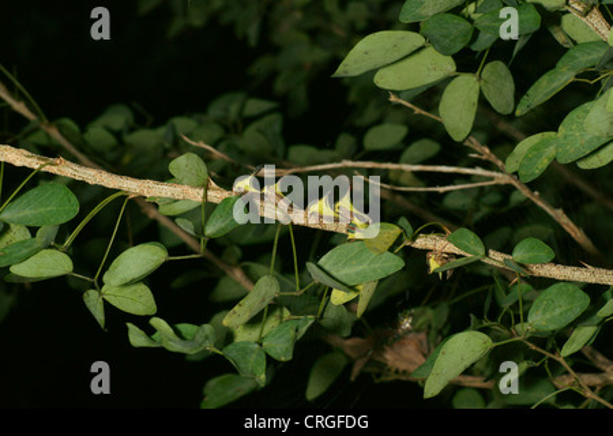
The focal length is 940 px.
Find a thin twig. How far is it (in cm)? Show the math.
Position in the image: (515, 183)
Edge pixels: (390, 93), (600, 254)
Apparent size = √((600 - 390)² + (254 - 93)²) = 265 px
Actual size ≈ 9.6 cm
Distance = focal length × actual size / apparent size = 940 × 9.6 / 265 = 34.1 cm
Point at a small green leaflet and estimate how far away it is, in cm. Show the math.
Position in the image: (379, 51)
Edge pixels: (333, 75), (418, 34)
Apparent size = √((418 - 333)² + (75 - 34)²) = 94 px
Actual size ≈ 2.7 cm
Distance = focal length × actual size / apparent size = 940 × 2.7 / 94 = 27.0 cm
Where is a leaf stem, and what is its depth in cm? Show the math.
Position in the image: (111, 241)
Edge pixels: (96, 288), (128, 196)
Apparent size = √((128 - 96)² + (288 - 196)²) = 97 px
Actual size ≈ 2.7 cm
Distance = focal length × actual size / apparent size = 940 × 2.7 / 97 = 26.2 cm
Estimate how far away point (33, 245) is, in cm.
25.6
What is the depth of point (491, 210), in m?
0.40
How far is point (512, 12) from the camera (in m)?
0.25
